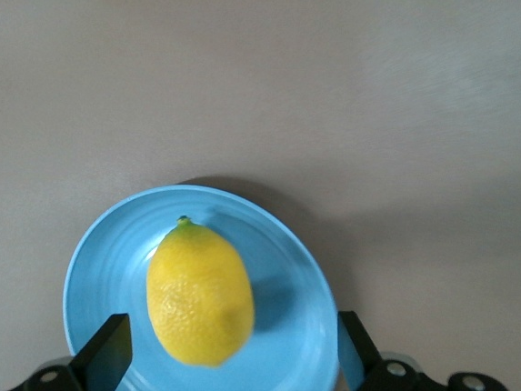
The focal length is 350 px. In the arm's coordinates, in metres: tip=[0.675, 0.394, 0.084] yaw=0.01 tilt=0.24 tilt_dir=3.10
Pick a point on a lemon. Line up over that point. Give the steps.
Lemon: at (200, 294)
Spot straight below the gripper: (267, 267)
Error right in the image ≈ -0.026 m
Error up in the image ≈ 0.001 m
Image right, in the arm's axes = (cos(yaw), sin(yaw)) = (cos(0.01), sin(0.01)) = (1.000, 0.010)
Image up, in the arm's axes = (-sin(yaw), cos(yaw)) = (-0.010, 1.000)
Move = error right · image right + error up · image up = -0.026 · (1.000, 0.010) + 0.001 · (-0.010, 1.000) = (-0.026, 0.001) m
Goal = tip + move = (0.675, 0.394) + (-0.026, 0.001) = (0.649, 0.395) m
Distance to move = √((-0.026)² + 0.001²) = 0.026 m
Lined up before moving (within 0.02 m)? 0.026 ≥ 0.02, so no
